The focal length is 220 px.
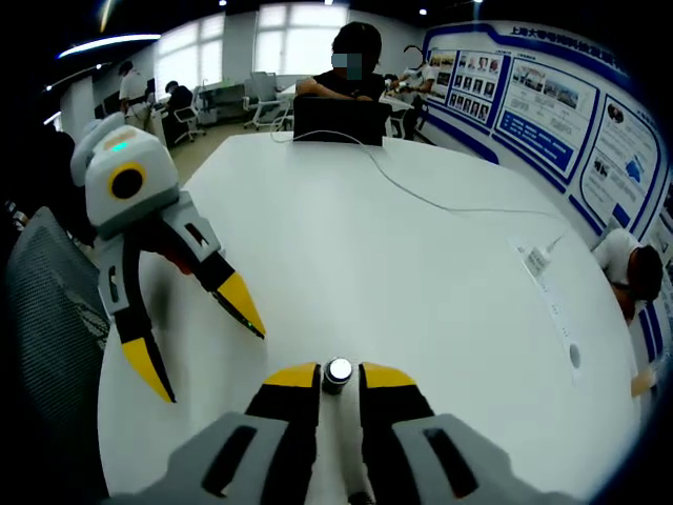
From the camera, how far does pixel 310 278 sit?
0.22 m

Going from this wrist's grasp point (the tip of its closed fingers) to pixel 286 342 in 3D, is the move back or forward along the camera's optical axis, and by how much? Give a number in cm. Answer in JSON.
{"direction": "forward", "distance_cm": 4.4}

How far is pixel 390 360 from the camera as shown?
16.8cm

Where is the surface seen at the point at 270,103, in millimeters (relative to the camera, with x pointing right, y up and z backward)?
(-611, 1369, -1518)

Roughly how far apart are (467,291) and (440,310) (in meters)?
0.05

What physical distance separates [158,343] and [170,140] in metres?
4.06

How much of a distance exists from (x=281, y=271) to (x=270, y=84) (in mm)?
2573

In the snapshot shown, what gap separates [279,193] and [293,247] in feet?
0.40

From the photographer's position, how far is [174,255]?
14.8 cm

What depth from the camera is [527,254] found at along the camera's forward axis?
29.3cm

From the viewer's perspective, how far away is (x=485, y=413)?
5.14 inches

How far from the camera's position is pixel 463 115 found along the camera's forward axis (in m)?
2.25

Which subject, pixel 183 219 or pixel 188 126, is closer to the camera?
pixel 183 219

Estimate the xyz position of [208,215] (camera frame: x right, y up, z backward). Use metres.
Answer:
(-0.186, 0.063, -0.270)

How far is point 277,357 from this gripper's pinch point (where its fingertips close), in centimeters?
6.7

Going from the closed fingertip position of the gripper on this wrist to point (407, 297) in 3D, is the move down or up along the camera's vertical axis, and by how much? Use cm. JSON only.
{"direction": "up", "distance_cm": 2.4}

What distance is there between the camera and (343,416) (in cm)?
13.4

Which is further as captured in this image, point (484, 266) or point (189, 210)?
point (484, 266)

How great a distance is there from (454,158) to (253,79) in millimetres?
1934

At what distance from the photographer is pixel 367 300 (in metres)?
0.21

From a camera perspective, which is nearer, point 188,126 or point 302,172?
point 302,172

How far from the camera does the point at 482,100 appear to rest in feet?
5.91

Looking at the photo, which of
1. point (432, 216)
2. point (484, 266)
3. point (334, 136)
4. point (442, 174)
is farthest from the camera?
point (334, 136)

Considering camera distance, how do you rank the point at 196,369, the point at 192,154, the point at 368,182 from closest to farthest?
the point at 196,369 → the point at 368,182 → the point at 192,154

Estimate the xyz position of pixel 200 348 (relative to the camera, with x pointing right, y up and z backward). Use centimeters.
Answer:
(-12.0, -7.6, -15.2)

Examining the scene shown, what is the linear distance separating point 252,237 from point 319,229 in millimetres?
81

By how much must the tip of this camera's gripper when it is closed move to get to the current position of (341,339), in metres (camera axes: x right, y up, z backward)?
(-0.003, -0.005, -0.052)
